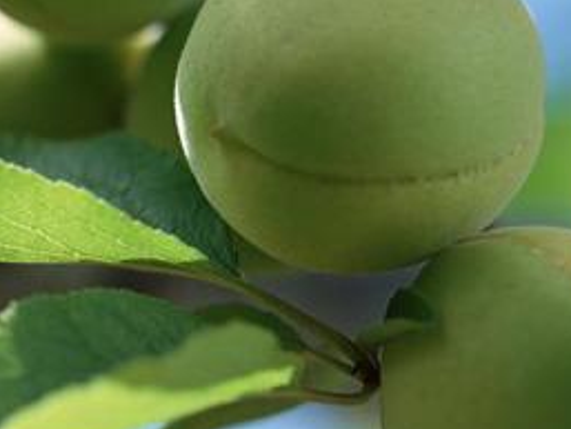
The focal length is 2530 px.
- Compute the depth of the green fruit near column 361, row 98 in camera coordinates. Give it in centimetres. A rough figure will do. Don't use digits.
- Twenty-six centimetres.
- What's the range from the camera to the green leaf near column 87, row 378? Give it in centimetres. A rough figure will do. Don't use digits.
- Twenty-four centimetres.
- what is distance of the spot at column 425, row 312 to the camera
Give it in centimetres. A rough figure will do. Don't use digits.
- Twenty-seven centimetres.
- the camera and the spot at column 205, row 70 more than 60 centimetres apart? Yes or no?
- No.
- Please tell me the depth of the spot at column 381, row 196 as seen from the camera. Give it in centimetres. A rough figure will do. Don't use digits.
- Twenty-seven centimetres.
- I need to know: is the spot at column 385, row 170 over 40 centimetres from the camera? Yes or no?
- No.
- Please determine how far apart the green fruit near column 361, row 98 and the green leaf near column 87, row 378 are. Give it in centimetres. A rough figure will do. Don't use digits.
- Four centimetres.
